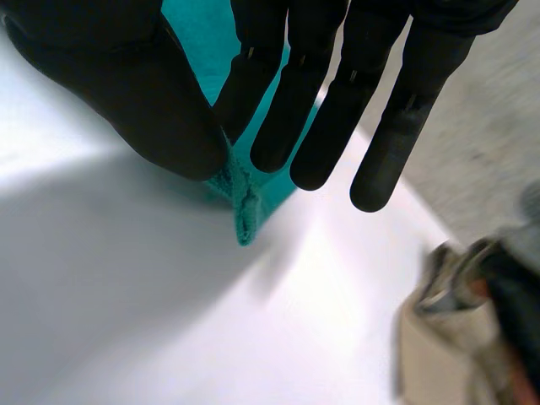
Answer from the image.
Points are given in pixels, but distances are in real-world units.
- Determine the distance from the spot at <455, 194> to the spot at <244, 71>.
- 51 cm
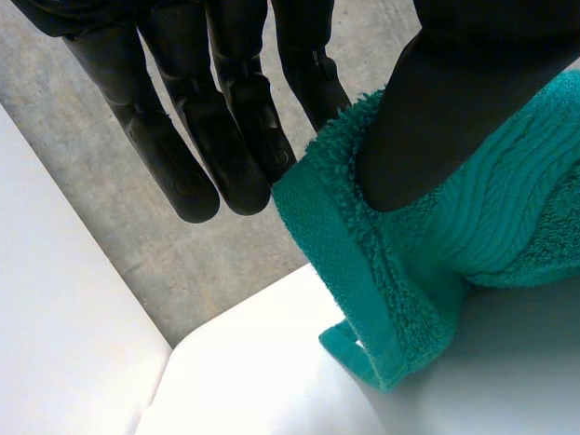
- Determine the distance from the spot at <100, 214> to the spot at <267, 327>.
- 31 cm
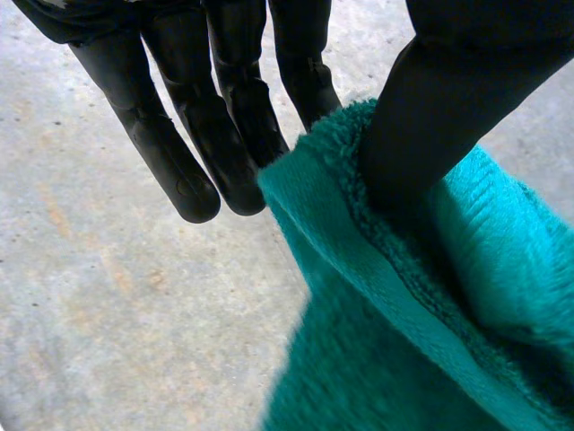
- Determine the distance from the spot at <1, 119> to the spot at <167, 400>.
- 58 cm
